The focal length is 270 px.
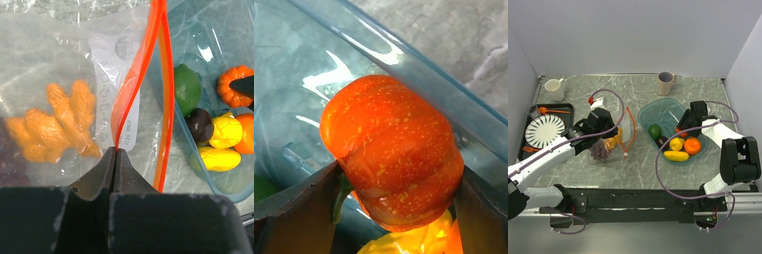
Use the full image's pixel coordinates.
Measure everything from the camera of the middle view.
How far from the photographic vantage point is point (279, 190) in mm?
230

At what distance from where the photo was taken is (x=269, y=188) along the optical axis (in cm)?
21.3

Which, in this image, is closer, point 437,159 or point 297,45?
point 437,159

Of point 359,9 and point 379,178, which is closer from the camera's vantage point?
point 379,178

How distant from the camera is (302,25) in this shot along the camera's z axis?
0.593 ft

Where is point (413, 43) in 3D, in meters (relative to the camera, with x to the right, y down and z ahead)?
(0.020, -0.050, 0.159)

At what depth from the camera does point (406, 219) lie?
11.1 cm

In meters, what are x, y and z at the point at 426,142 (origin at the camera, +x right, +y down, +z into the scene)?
(0.019, 0.006, 0.108)

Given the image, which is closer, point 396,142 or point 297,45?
point 396,142

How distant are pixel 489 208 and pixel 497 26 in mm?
105

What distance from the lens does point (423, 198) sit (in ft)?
0.356

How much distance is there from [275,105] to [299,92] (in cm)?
2.6

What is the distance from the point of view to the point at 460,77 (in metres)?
0.155

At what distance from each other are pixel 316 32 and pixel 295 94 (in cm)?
4.9

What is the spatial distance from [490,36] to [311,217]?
12.8 centimetres

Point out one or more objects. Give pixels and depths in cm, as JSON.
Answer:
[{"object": "small orange pumpkin", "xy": [391, 147], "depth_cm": 10.6}]

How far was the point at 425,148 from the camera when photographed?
10.8 centimetres

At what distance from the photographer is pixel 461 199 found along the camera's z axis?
0.294 feet
